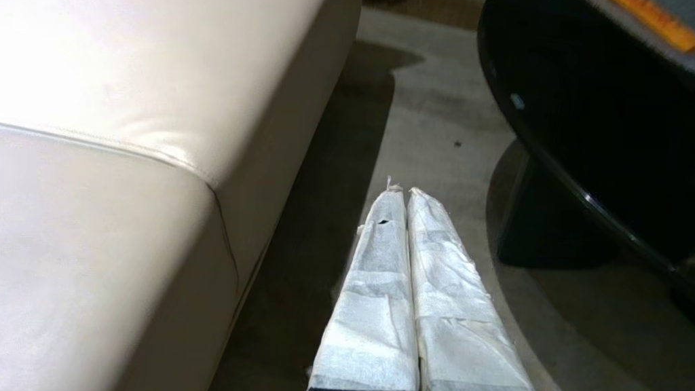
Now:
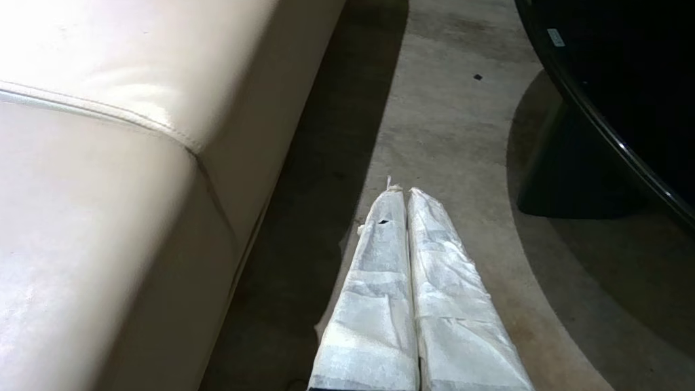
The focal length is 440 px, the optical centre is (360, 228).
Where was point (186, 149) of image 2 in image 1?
[206, 184]
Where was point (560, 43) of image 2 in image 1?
[521, 105]
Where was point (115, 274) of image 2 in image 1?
[142, 283]
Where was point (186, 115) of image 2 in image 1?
[207, 156]
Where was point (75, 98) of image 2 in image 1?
[113, 141]
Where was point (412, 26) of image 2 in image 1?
[398, 99]
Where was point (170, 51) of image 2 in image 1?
[195, 105]
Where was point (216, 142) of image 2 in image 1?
[230, 180]
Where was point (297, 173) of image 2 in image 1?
[292, 226]
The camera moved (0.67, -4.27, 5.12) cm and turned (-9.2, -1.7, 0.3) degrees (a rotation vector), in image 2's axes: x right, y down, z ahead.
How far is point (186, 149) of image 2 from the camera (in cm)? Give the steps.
Match in image 1: (206, 184)
Lens distortion: small
Corrected for the turn = (206, 184) rotated by (9.2, 1.7, -0.3) degrees = (216, 112)
Parallax in y = 112 - 149 = -37 px
Pixels from centre = 112 - 228 = -116 px
Depth = (focal length * move down - pixels from centre * move ahead) / parallax = (440 * (-4.27) - (-116) * 5.12) / (-37) = (-1878.8 - (-593.92)) / (-37) = -1284.88 / (-37) = 34.7 cm
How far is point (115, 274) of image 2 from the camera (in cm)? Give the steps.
Match in image 1: (142, 283)
Lens distortion: small
Corrected for the turn = (142, 283) rotated by (9.2, 1.7, -0.3) degrees = (160, 213)
Parallax in y = 213 - 274 = -61 px
Pixels from centre = 213 - 228 = -15 px
Depth = (focal length * move down - pixels from centre * move ahead) / parallax = (440 * (-4.27) - (-15) * 5.12) / (-61) = (-1878.8 - (-76.8)) / (-61) = -1802 / (-61) = 29.5 cm
